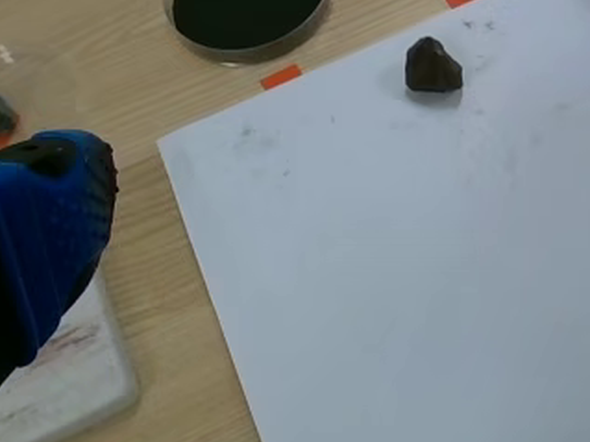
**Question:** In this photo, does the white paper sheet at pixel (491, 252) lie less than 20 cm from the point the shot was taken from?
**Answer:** No

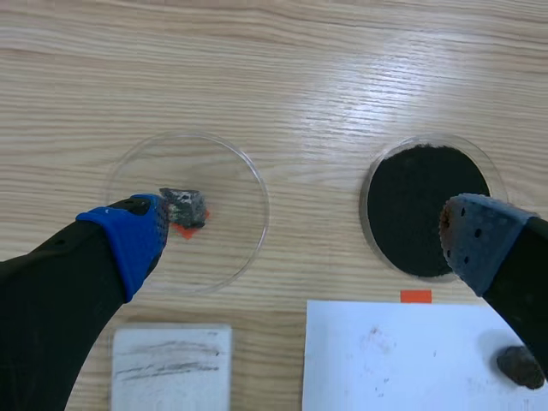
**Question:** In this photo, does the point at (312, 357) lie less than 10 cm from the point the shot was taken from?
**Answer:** No

